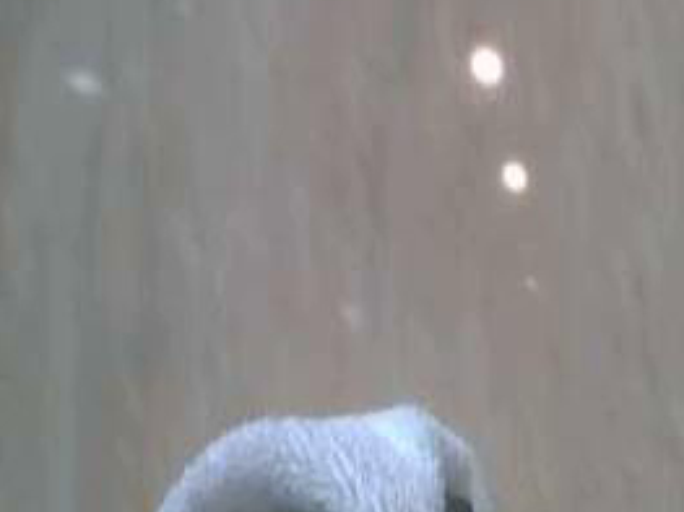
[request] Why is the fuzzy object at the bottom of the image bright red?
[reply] The fuzzy object is not bright red; it is a pale whitish grey.
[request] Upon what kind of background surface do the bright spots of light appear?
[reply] On a brownish-grey, streaked surface
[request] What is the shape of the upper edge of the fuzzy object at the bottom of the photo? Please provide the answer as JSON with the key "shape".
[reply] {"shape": "rounded"}
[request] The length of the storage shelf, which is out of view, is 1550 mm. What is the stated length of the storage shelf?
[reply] 1550 mm
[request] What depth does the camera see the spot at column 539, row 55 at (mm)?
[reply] approximately 269 millimeters
